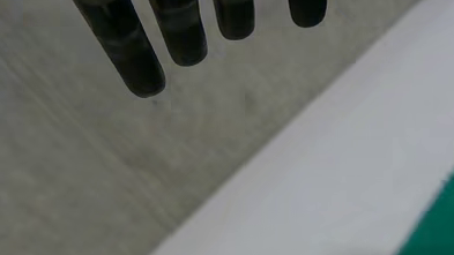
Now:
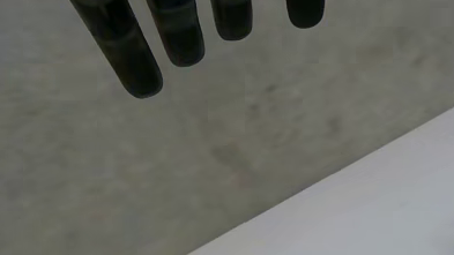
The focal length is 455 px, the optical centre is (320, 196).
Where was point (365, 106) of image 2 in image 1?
[275, 74]
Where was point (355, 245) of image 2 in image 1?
[291, 212]
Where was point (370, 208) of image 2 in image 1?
[301, 172]
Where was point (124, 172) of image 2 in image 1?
[28, 207]
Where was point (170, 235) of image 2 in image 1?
out of view
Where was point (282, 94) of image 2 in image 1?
[182, 80]
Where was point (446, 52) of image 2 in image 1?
out of view
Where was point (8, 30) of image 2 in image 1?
out of view
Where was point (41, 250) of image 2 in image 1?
out of view
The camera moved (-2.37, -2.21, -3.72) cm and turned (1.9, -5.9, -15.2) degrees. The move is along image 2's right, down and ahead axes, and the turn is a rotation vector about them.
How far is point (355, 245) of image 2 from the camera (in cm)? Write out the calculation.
Same point in image 1: (291, 212)
Lens distortion: small
Without the rotation = (291, 212) rotated by (-1.9, 5.9, 15.2) degrees = (332, 225)
Disparity in x = 332 − 355 = -23 px
Pixels from centre = 332 − 320 = 12 px
Depth = (focal length × move right − pixels from centre × move ahead) / disparity = (455 × (-2.37) − 12 × (-3.72)) / (-23) = (-1078.35 − (-44.64)) / (-23) = -1033.71 / (-23) = 44.9 cm
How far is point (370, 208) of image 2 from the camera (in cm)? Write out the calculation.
Same point in image 1: (301, 172)
Lens distortion: small
Without the rotation = (301, 172) rotated by (-1.9, 5.9, 15.2) degrees = (352, 189)
Disparity in y = 189 − 208 = -19 px
Pixels from centre = 189 − 196 = -7 px
Depth = (focal length × move down − pixels from centre × move ahead) / disparity = (455 × (-2.21) − (-7) × (-3.72)) / (-19) = (-1005.55 − 26.04) / (-19) = -1031.59 / (-19) = 54.3 cm
